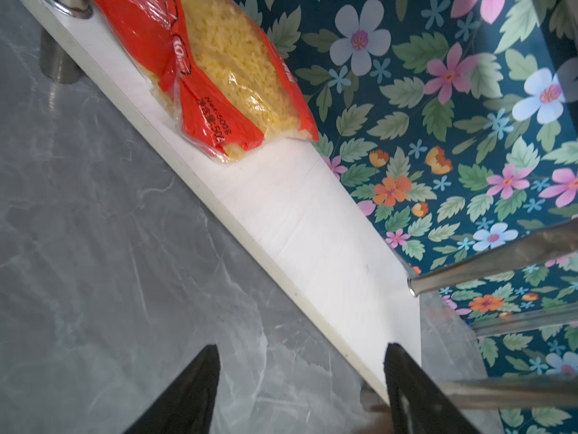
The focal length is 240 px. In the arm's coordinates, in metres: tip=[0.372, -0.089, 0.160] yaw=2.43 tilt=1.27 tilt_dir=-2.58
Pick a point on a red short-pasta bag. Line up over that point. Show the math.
Red short-pasta bag: pixel (227, 75)
Where the gripper would land: (166, 396)
Offset right in the image ≈ -0.059 m (measured in the arm's xy plane; from this camera angle, the point appears right of the landing spot)
Offset up in the image ≈ 0.194 m
Image right, in the arm's axes = (cos(yaw), sin(yaw)) = (cos(2.43), sin(2.43)) = (-0.757, 0.653)
Image up, in the arm's axes = (-sin(yaw), cos(yaw)) = (-0.653, -0.757)
Move = offset right * image right + offset up * image up = -0.059 * (-0.757, 0.653) + 0.194 * (-0.653, -0.757) = (-0.082, -0.185) m
Goal = tip + move = (0.372, -0.089) + (-0.082, -0.185) = (0.290, -0.274) m
Length of the move = sqrt((-0.082)^2 + (-0.185)^2) = 0.202 m
Lined up before the move (within 0.02 m)? 0.202 >= 0.02, so no
